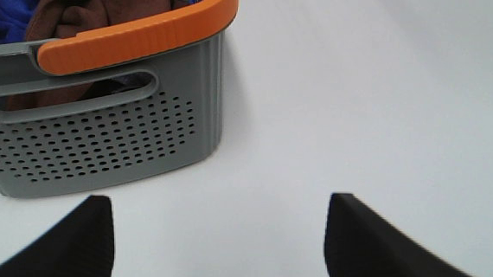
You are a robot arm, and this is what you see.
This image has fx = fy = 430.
The horizontal and vertical correction to target the bright blue cloth @ (x=4, y=15) is 218 mm left and 8 mm up.
